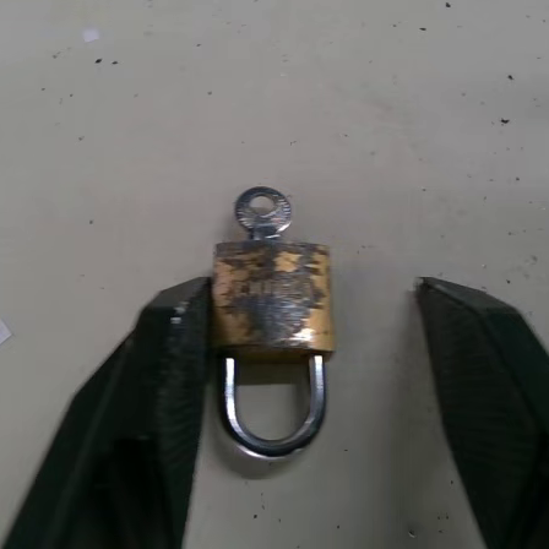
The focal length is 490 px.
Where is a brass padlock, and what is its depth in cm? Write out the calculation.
Pixel: (272, 284)
Endpoints: (265, 187), (280, 457)
Apparent span = sqrt((280 - 265)**2 + (457 - 187)**2) = 270 px
Actual span ~ 5.6 cm
Depth = focal length * actual span / apparent span = 490 * 5.6 / 270 = 10.2 cm
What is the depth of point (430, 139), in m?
0.12
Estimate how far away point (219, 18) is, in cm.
14.4
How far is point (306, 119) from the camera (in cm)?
12.6
